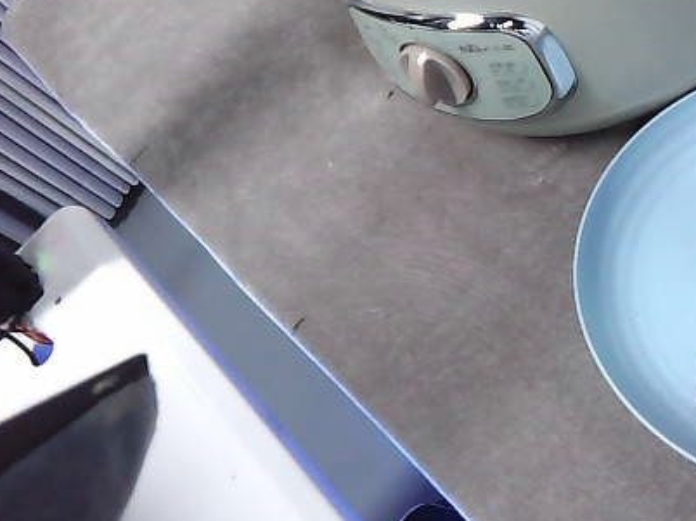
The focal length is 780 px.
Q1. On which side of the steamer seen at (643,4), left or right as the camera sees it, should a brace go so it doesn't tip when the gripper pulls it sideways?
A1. left

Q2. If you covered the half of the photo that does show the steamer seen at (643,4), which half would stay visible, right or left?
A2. left

